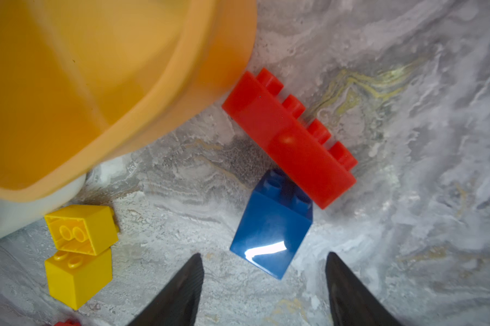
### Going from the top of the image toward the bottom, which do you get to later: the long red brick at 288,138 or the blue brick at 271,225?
the blue brick

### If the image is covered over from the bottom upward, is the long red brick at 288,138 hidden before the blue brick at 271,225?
no

